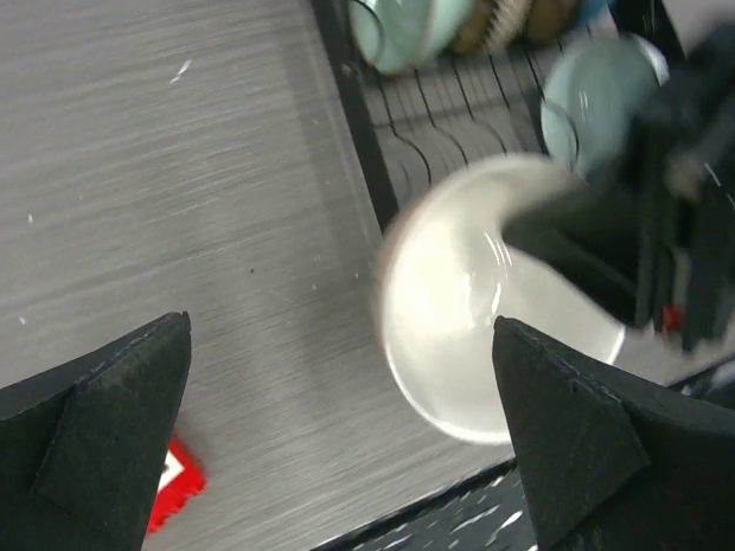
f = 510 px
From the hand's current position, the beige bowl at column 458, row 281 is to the right.
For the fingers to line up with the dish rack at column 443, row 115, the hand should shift 85mm right.
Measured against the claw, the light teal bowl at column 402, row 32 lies right.
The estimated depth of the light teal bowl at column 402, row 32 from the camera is 406mm.
